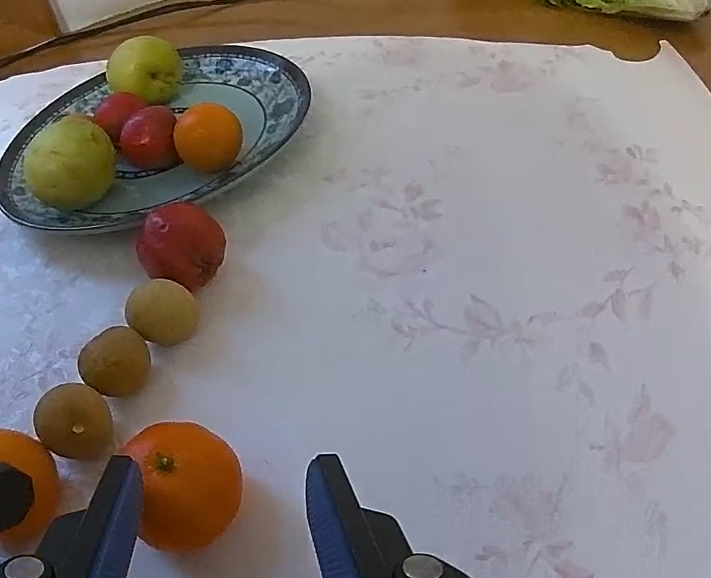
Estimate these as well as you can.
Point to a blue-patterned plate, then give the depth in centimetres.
(278, 103), 27 cm
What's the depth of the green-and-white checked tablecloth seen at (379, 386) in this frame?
I don't see the green-and-white checked tablecloth anywhere in the frame.
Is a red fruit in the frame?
Yes.
